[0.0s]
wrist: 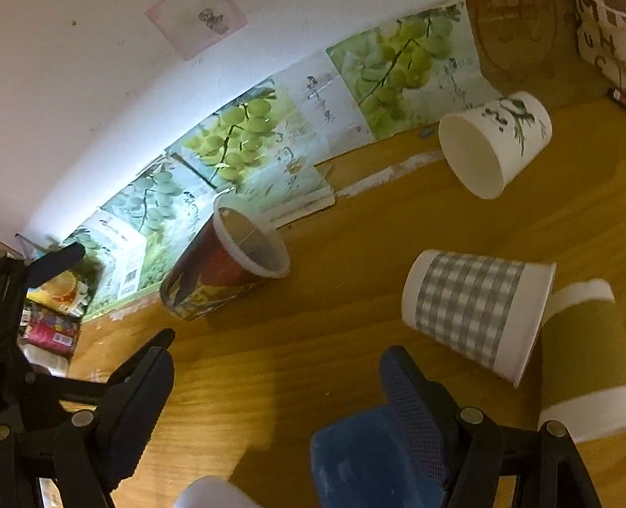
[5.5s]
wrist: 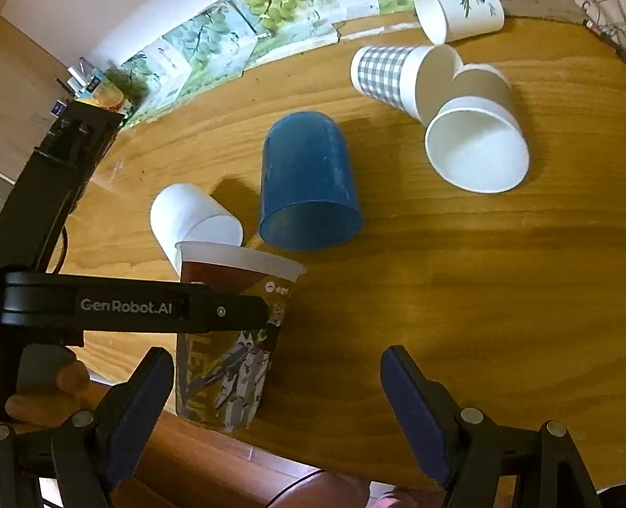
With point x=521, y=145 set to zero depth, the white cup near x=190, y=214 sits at 86 mm.
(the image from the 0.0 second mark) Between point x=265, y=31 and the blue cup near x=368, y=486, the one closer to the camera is the blue cup near x=368, y=486.
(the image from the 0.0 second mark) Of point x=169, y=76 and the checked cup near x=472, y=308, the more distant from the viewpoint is point x=169, y=76.
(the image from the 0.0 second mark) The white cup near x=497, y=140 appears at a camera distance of 185 mm.
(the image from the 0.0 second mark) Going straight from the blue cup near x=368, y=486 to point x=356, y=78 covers 341 mm.
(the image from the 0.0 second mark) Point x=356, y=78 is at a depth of 297 mm.
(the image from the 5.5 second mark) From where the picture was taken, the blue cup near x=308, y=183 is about 202 mm away.
